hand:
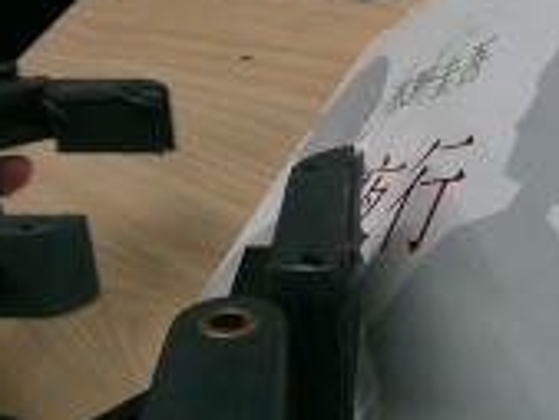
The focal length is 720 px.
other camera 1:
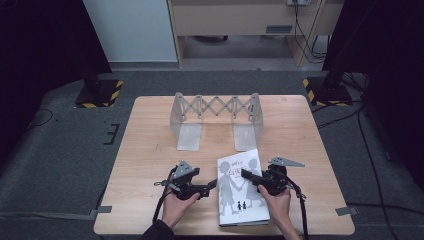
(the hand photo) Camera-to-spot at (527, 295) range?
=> 0.077 m
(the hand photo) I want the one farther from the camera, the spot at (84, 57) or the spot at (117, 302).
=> the spot at (84, 57)
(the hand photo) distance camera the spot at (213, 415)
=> 0.062 m
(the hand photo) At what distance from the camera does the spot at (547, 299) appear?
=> 0.074 m
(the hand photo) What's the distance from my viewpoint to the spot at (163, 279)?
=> 0.281 m
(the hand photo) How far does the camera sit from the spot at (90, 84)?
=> 0.238 m
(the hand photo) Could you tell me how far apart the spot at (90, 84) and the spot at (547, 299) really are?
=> 0.193 m
